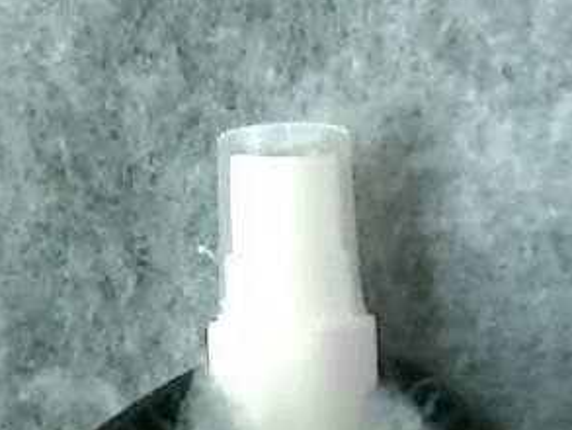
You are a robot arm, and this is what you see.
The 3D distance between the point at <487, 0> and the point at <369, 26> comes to 0.015m.
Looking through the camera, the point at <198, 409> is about 0.112m away.
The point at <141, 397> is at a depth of 0.122m.
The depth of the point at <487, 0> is 0.111m.
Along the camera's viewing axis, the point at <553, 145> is 0.110m out.
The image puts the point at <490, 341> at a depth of 0.113m.
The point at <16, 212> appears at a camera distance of 0.127m.
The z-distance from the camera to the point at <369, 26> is 0.114m.
